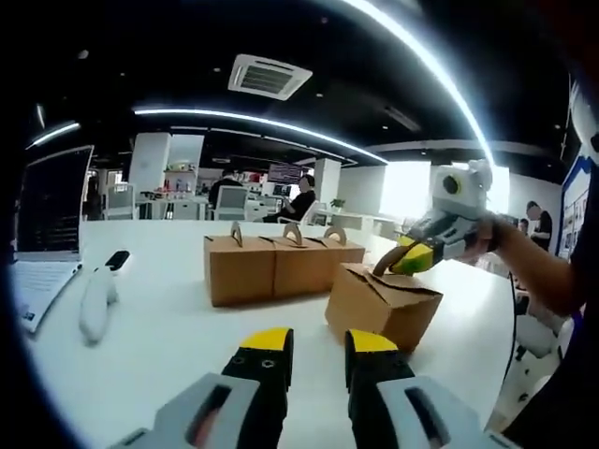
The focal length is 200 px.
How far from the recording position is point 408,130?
10.483 ft

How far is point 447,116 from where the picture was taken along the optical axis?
2.218 metres

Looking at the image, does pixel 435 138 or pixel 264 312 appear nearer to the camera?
pixel 264 312

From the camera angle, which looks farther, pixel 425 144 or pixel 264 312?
pixel 425 144

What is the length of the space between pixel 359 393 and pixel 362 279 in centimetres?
15.1

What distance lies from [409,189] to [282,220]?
141.13 inches

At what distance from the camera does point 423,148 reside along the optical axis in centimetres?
351.5

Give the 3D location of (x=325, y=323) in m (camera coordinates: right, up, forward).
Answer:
(0.014, -0.112, 0.256)

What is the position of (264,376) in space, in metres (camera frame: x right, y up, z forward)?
(-0.020, -0.055, 0.065)

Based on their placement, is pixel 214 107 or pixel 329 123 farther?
pixel 329 123

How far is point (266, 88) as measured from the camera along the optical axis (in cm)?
201.4

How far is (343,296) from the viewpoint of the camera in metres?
0.220

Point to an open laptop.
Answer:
[46, 224]

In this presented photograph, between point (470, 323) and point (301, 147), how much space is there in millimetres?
5503

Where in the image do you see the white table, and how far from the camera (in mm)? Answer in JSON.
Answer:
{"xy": [159, 346], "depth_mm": 139}

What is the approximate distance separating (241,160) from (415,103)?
15.785 ft

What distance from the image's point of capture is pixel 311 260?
32.1 cm

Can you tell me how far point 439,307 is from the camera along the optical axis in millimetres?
323

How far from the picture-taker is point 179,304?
8.86 inches
